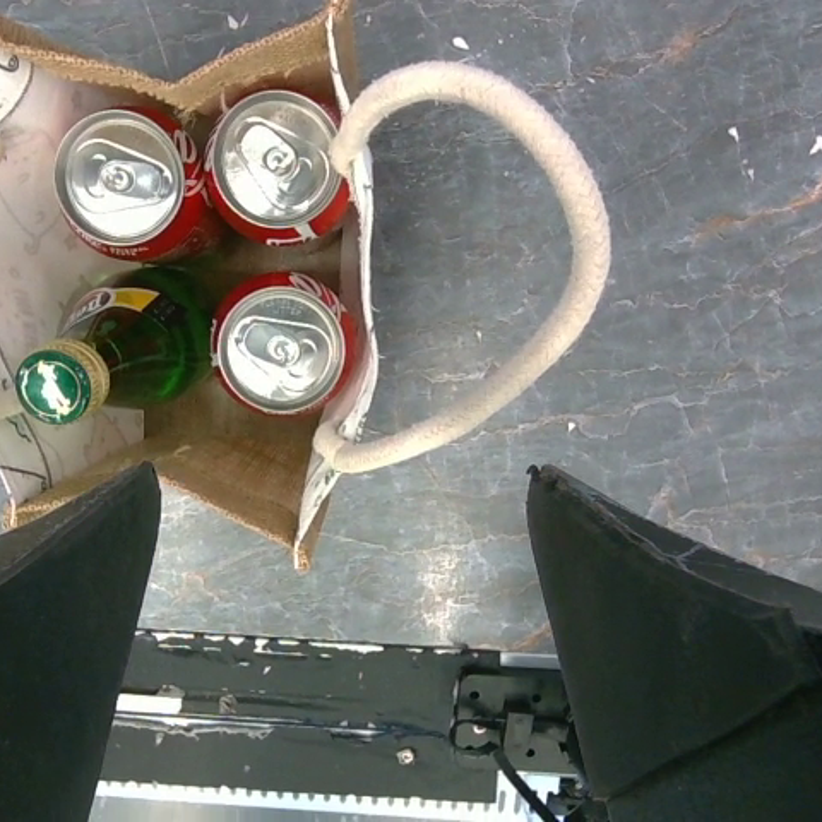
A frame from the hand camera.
How wide should I open the fingers to get around the red cola can seen at column 131, row 175?
Answer: About 6.0 centimeters.
Could you estimate how far the red cola can seen at column 131, row 175 is from the camera?
Answer: About 27.3 centimeters.
The red cola can seen at column 131, row 175 is how far from the green bottle seen at column 131, row 350?
Answer: About 7.3 centimeters.
